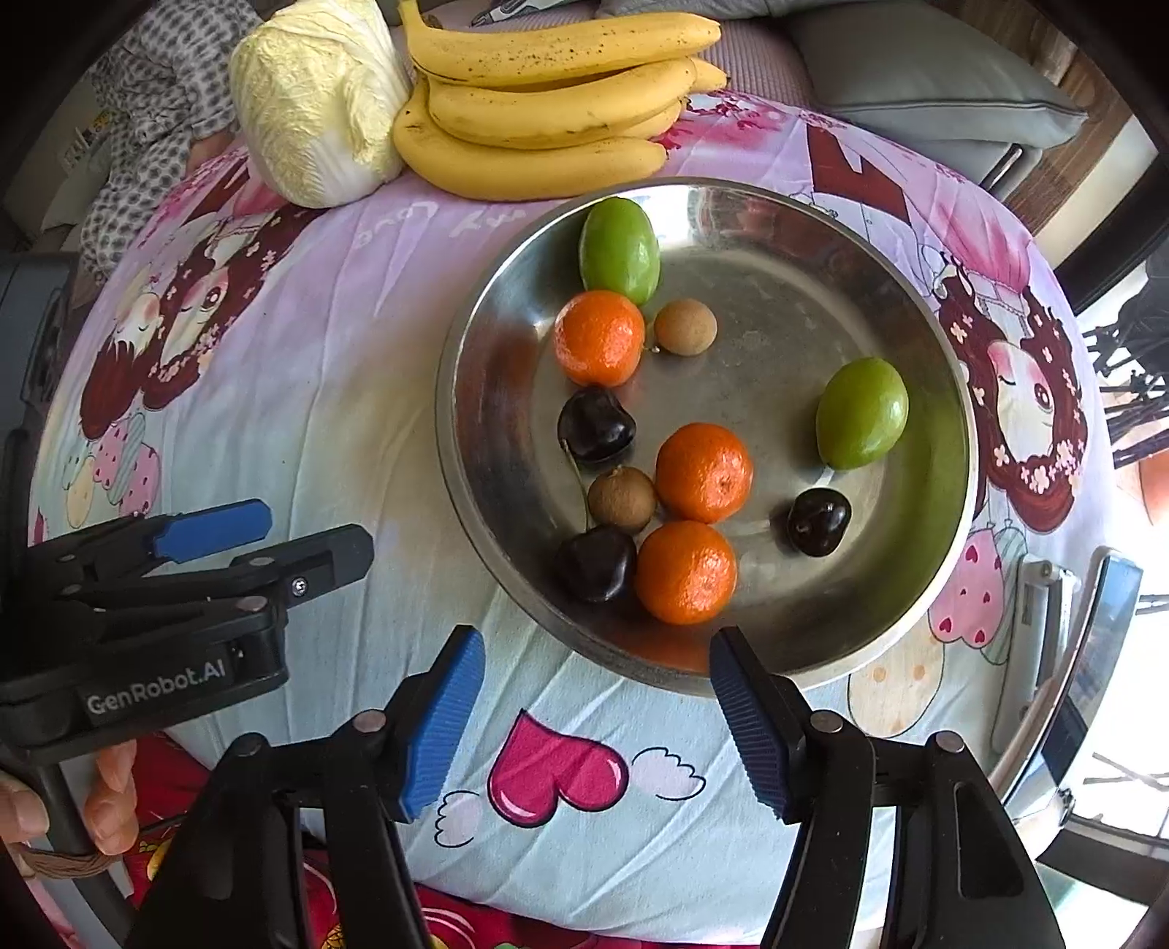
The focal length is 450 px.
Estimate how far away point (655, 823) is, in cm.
15.0
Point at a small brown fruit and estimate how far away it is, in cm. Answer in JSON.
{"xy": [622, 498], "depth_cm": 16.4}
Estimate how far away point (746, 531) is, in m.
0.179
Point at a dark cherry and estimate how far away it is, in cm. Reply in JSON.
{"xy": [594, 565], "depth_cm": 15.2}
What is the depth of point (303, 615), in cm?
17.5
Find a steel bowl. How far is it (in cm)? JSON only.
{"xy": [801, 298], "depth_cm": 19.7}
